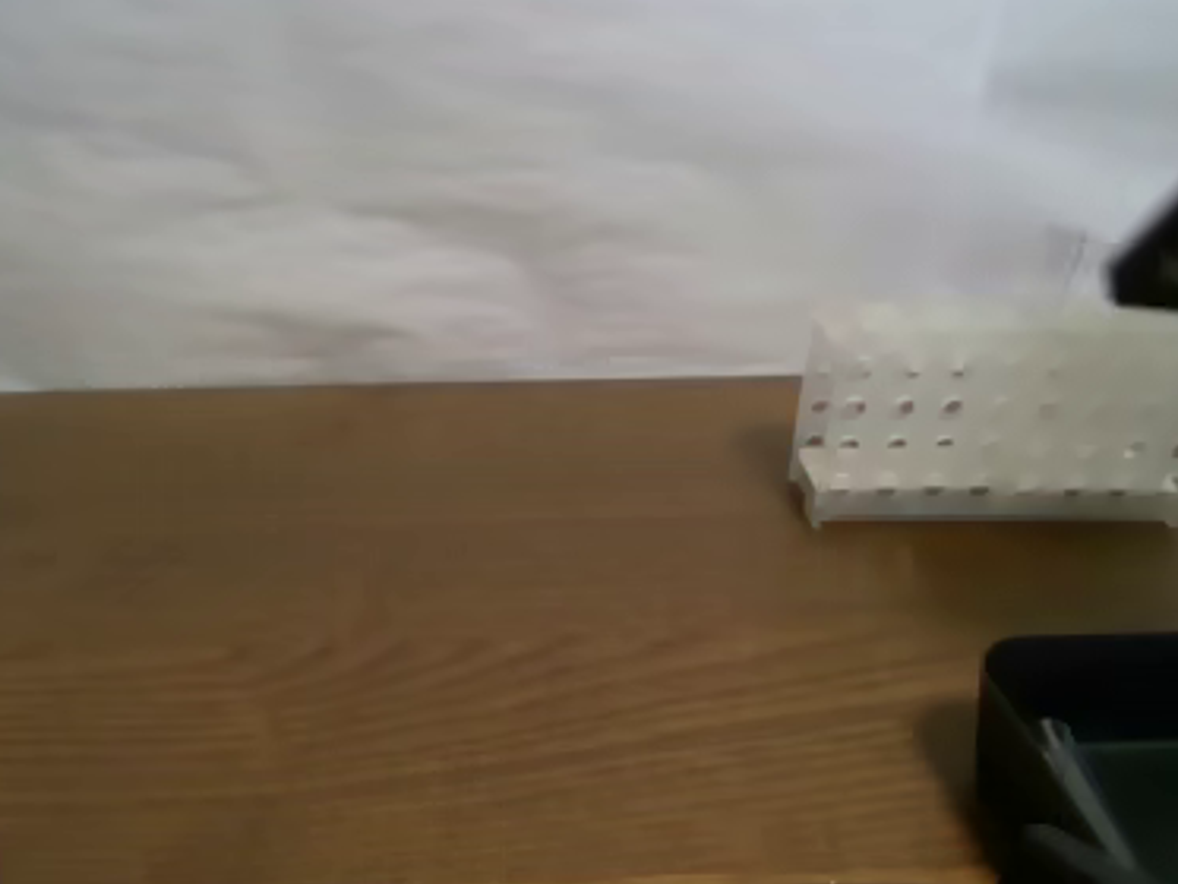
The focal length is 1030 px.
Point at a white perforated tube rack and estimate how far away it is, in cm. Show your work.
Position in the image: (1009, 415)
Edges: (1014, 313), (1016, 515)
Size in pixels = √((1016 - 1014)² + (515 - 313)²) = 202 px
Physical size ≈ 9.5 cm
Distance from the camera = focal length × physical size / size in pixels = 1030 × 9.5 / 202 = 48.4 cm
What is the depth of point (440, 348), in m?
0.63
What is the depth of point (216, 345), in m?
0.63
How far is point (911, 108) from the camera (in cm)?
56.3
